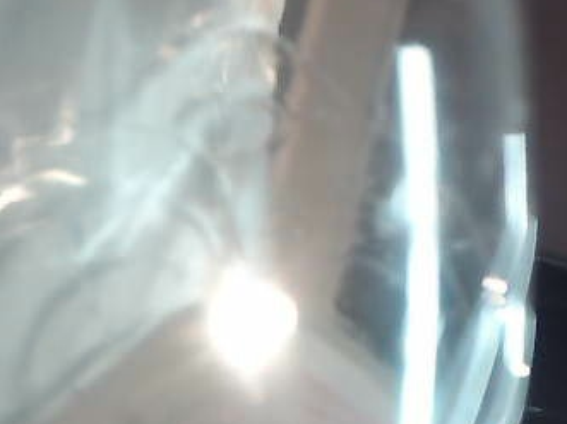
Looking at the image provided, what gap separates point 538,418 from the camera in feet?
1.77

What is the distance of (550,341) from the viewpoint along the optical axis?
0.54 metres

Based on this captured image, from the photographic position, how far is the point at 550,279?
53.5 cm

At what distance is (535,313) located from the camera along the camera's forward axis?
540 mm

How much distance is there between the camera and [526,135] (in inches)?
21.17
